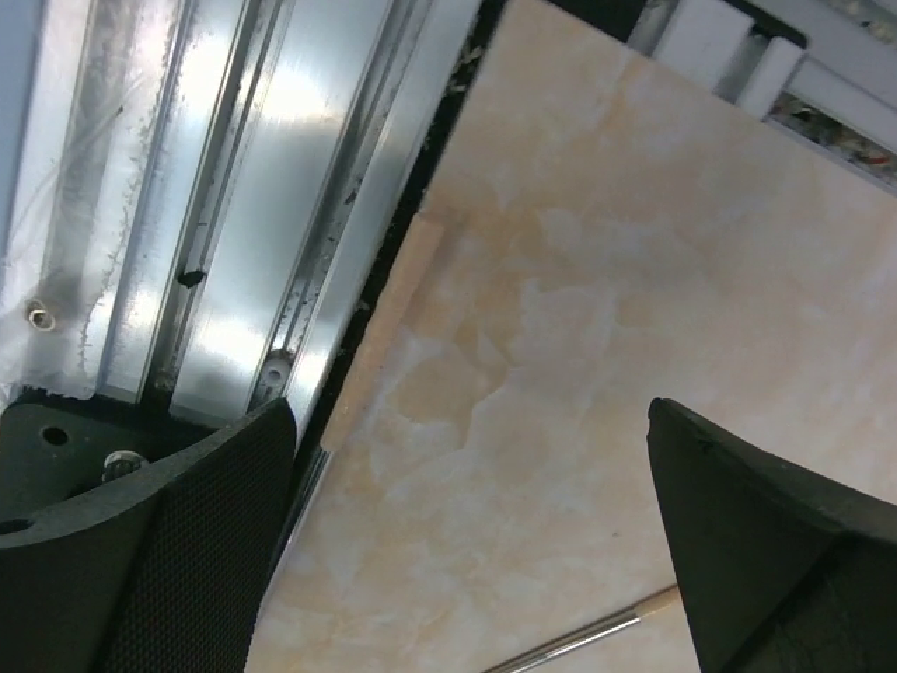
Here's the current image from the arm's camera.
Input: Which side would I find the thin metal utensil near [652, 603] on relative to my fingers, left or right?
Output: Right.
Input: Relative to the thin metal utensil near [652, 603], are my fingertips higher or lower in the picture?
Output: Higher.
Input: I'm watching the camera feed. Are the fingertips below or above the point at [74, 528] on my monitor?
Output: Above.
